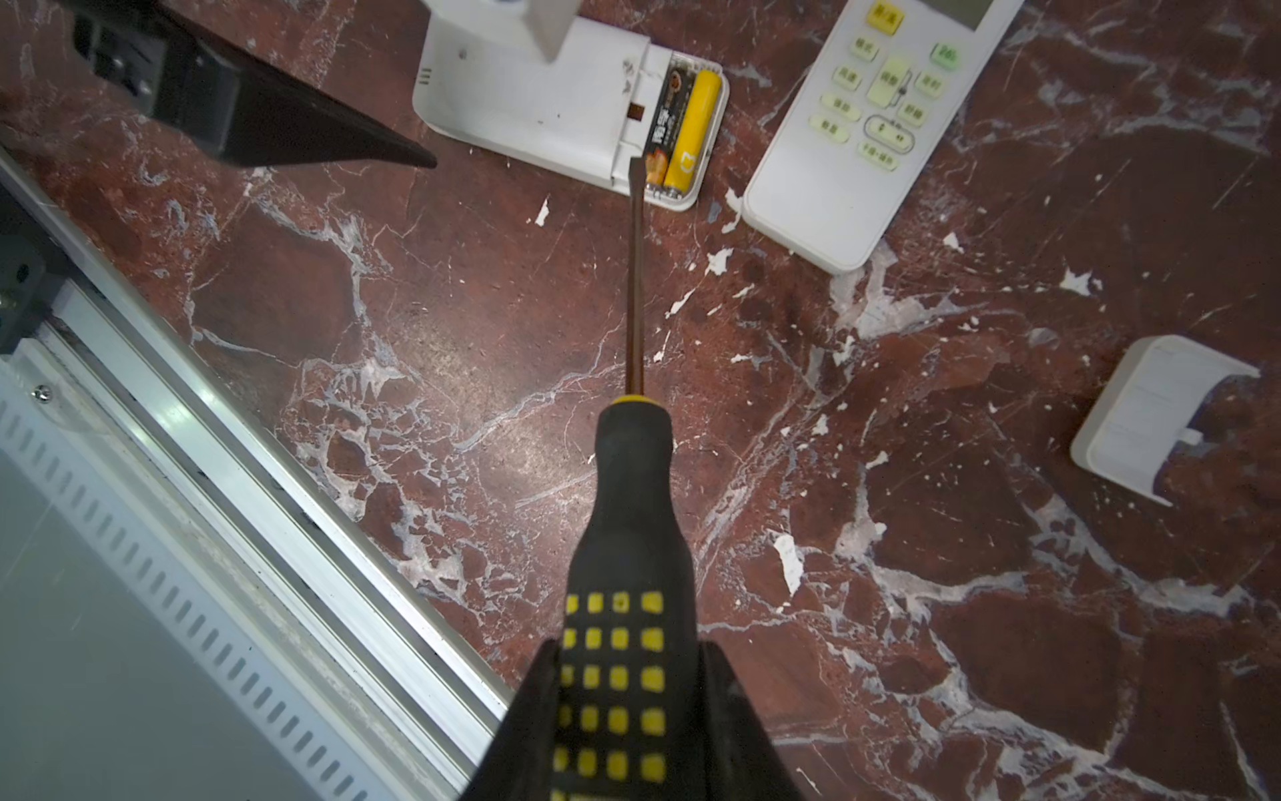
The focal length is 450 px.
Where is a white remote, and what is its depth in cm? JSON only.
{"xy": [901, 62], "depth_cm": 16.7}
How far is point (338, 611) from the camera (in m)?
0.249
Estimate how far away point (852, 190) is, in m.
0.174
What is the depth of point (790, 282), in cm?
19.7
